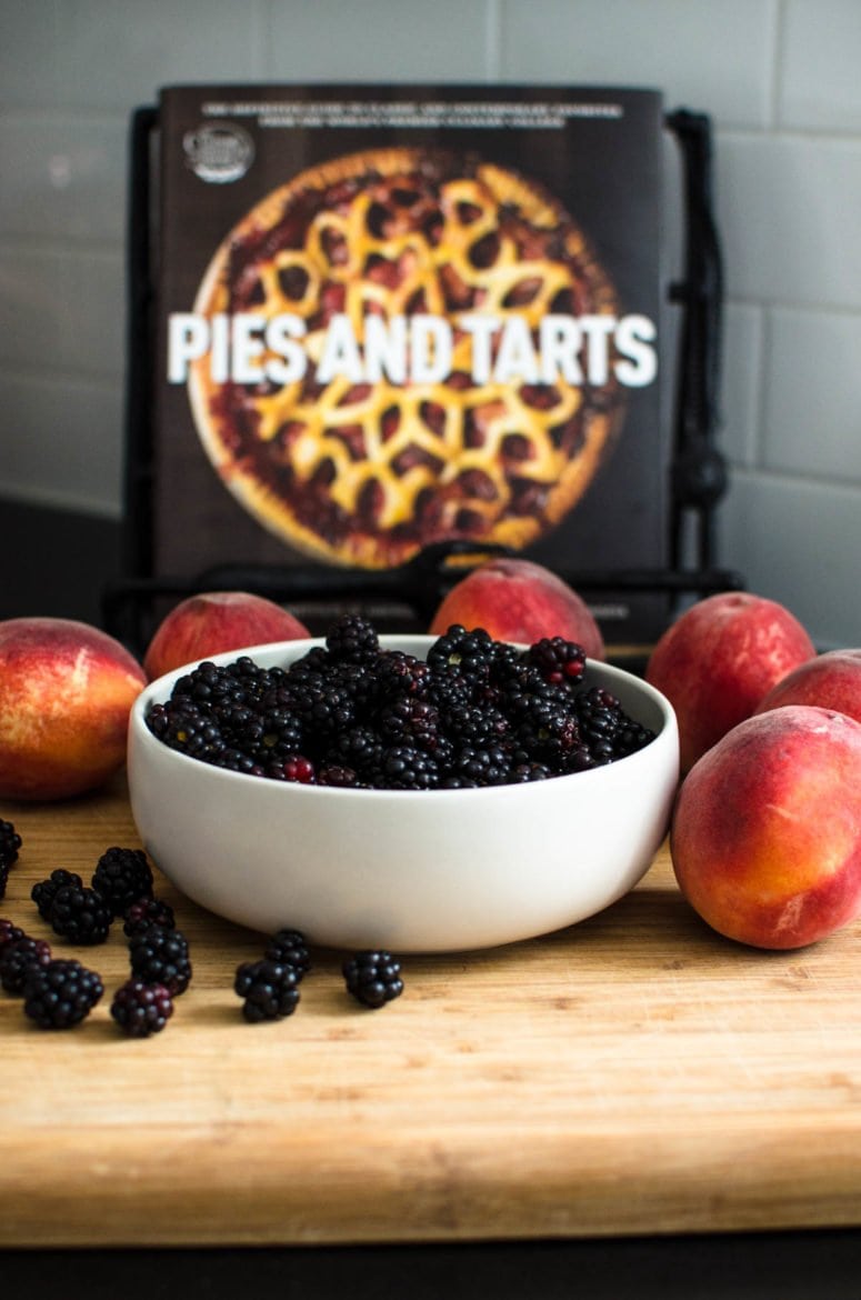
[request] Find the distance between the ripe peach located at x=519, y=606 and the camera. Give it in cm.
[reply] Around 86.9 cm.
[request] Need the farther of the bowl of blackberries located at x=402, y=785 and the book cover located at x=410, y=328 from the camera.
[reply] I'd go with the book cover.
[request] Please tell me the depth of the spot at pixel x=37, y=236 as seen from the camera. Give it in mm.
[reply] 1316 mm or so.
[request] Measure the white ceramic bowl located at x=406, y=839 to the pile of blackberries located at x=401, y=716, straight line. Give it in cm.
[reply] Roughly 4.9 cm.
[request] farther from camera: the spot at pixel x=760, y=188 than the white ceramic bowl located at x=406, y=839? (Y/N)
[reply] Y.
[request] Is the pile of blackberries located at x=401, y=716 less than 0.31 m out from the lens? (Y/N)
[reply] N.
